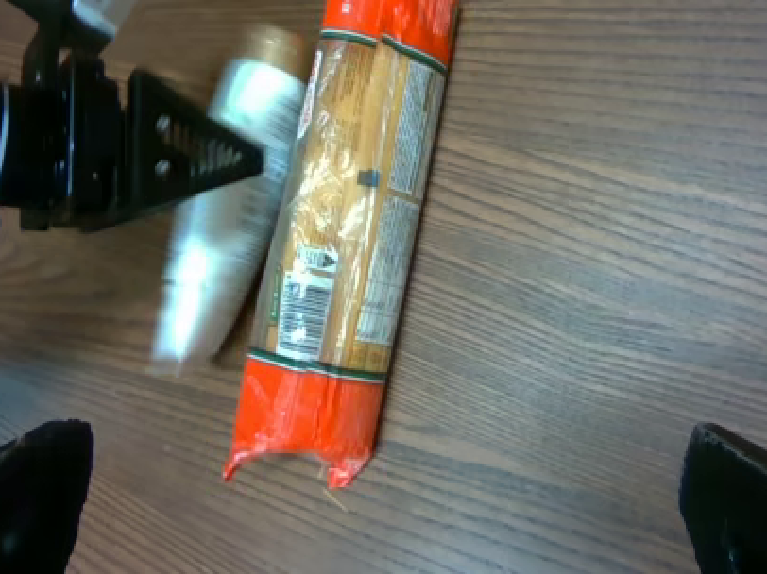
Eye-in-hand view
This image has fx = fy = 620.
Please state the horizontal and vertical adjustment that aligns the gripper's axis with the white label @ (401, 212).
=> 0.9 centimeters right; 6.2 centimeters down
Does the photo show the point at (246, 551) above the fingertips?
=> nope
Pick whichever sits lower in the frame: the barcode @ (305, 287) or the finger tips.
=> the finger tips
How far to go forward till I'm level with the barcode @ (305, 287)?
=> 20.8 centimeters
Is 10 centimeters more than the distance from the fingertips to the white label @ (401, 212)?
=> nope
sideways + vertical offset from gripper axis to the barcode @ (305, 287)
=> 4.2 centimeters left; 8.9 centimeters down
